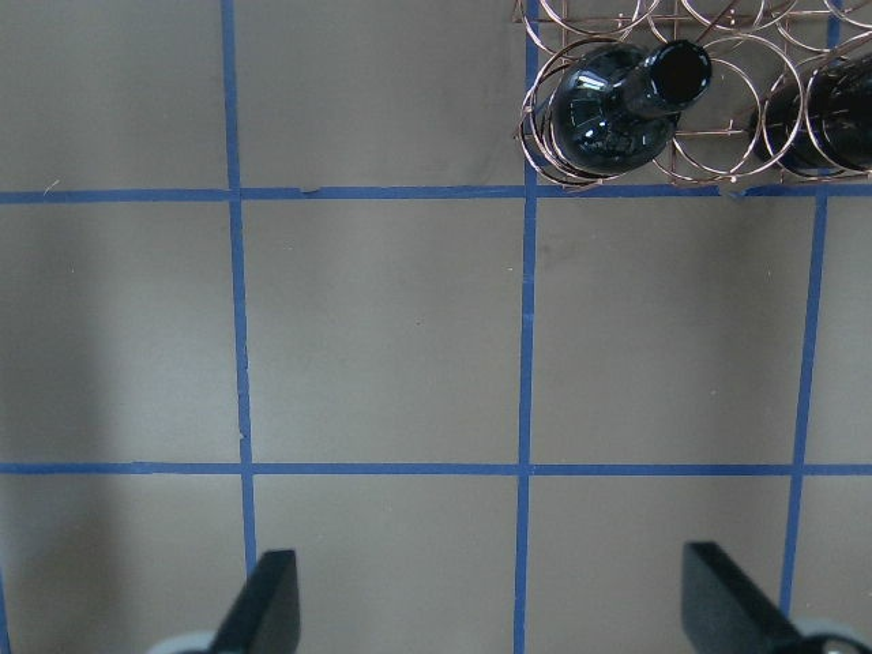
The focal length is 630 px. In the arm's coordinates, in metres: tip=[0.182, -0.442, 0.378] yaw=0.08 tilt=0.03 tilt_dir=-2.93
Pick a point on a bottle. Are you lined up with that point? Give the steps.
Bottle: pixel (619, 101)
Spot straight below the gripper: (468, 351)
Error right in the picture ≈ 0.077 m
Error up in the picture ≈ 0.155 m
Picture right, in the arm's axes = (cos(yaw), sin(yaw)) = (cos(0.08), sin(0.08)) = (0.997, 0.080)
Picture up, in the arm's axes = (-sin(yaw), cos(yaw)) = (-0.080, 0.997)
Move = error right × picture right + error up × picture up = 0.077 × (0.997, 0.080) + 0.155 × (-0.080, 0.997) = (0.064, 0.161) m
Goal = tip + move = (0.182, -0.442) + (0.064, 0.161) = (0.246, -0.281) m
Distance to move = √(0.064² + 0.161²) = 0.173 m
Lined up (within 0.02 m)? 0.173 ≥ 0.02, so no
